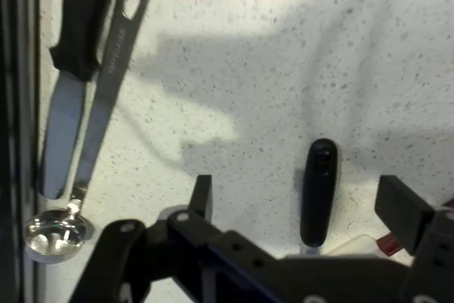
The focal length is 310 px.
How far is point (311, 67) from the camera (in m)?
0.237
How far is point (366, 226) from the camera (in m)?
0.295
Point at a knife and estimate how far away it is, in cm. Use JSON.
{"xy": [72, 51], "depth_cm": 24.9}
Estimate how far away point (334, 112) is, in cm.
25.1
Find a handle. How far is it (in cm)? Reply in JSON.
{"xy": [321, 174], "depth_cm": 25.8}
